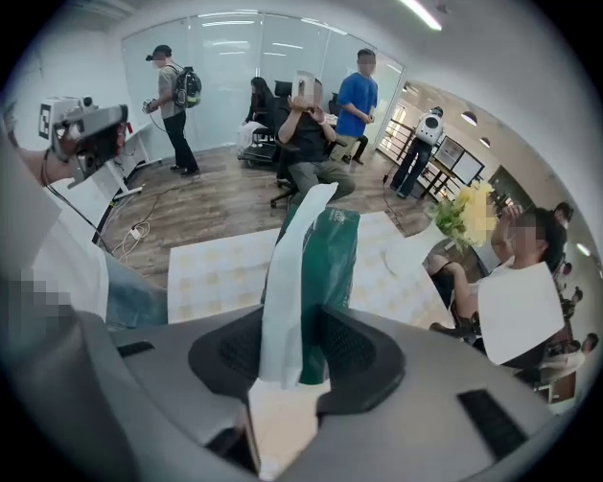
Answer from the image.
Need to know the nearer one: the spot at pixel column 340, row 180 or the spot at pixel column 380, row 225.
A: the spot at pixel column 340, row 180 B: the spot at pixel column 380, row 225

B

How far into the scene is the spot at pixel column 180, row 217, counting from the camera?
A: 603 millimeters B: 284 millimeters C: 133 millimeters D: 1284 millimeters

D

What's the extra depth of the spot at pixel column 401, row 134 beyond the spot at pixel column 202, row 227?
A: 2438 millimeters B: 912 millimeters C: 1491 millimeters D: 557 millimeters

C

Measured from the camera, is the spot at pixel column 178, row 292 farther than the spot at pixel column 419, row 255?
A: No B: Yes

A

